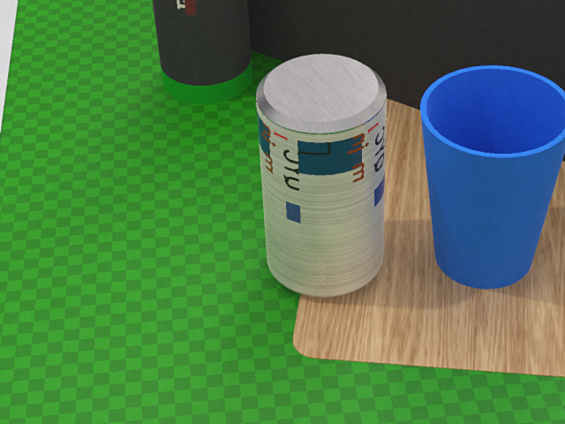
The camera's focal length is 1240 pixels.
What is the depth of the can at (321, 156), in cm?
67.4
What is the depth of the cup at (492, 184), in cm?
67.8
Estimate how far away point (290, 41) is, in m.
0.842
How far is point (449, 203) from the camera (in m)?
0.648
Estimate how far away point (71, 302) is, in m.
0.692
